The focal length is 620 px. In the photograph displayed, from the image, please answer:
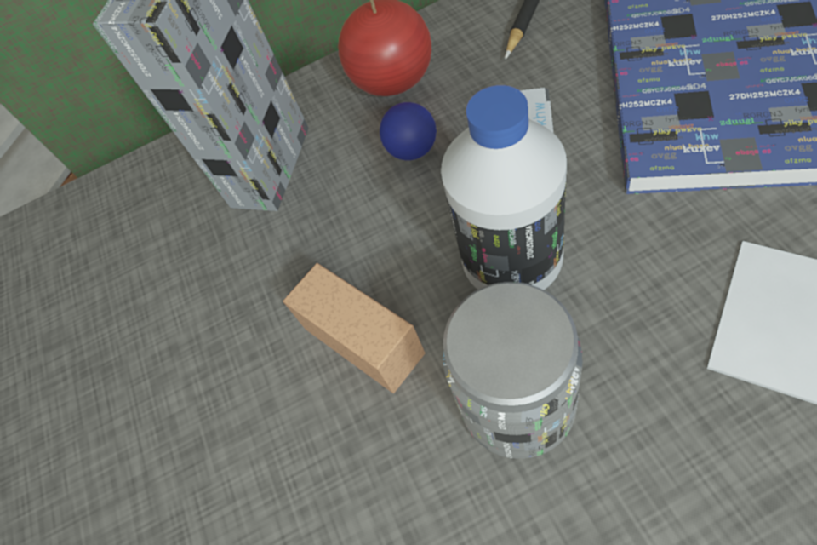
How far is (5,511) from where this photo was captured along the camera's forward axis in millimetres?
398

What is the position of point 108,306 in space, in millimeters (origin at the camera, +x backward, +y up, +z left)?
(-465, -26, 225)

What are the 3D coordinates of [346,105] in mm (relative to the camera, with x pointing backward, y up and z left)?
(-523, 141, 52)

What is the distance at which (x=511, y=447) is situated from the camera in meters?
0.33

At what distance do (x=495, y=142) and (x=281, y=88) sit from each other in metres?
0.23

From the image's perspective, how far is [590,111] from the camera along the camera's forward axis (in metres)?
0.47

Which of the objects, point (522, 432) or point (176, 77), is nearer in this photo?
point (522, 432)

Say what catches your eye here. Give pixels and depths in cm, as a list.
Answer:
- ball [408, 131]: 44.4 cm
- bottle [506, 192]: 31.6 cm

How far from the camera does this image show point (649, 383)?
0.36 meters

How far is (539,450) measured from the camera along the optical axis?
1.102 ft

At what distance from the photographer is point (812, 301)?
1.187ft

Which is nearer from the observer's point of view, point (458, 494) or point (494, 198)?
point (494, 198)

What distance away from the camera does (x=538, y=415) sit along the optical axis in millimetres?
286

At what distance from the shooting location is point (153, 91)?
0.38m

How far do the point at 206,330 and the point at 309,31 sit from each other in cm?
61.5

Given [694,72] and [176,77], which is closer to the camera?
[176,77]

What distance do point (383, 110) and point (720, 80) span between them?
25.2cm

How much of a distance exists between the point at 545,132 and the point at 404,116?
0.14 metres
